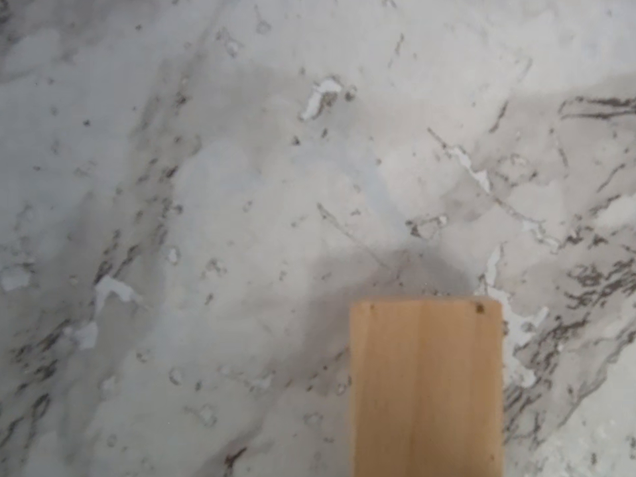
What's the extra depth of the table located at column 50, row 195 beyond the point at column 369, row 397 (mm)? Answer in JSON. Answer: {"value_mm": 34}
The point at column 460, row 207 — depth (mm)? Answer in JSON. Answer: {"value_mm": 101}
Let me know the depth of the point at column 172, row 475. Give it in mm. Answer in JSON. Answer: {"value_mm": 106}
How far is the point at column 573, row 76 from me, looking through this camera (mm)? Answer in JSON. Answer: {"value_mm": 99}
What's the distance between the point at column 257, row 0 and the table located at column 50, row 195 (mm)? Answer in JSON. Answer: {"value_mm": 61}
Let me know the depth of the point at column 257, row 0. Give it in mm. Answer in JSON. Answer: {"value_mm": 110}
Now find how far the point at column 479, row 56 is from the point at column 172, row 475. Give it in mm. Answer in JSON. Answer: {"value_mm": 113}
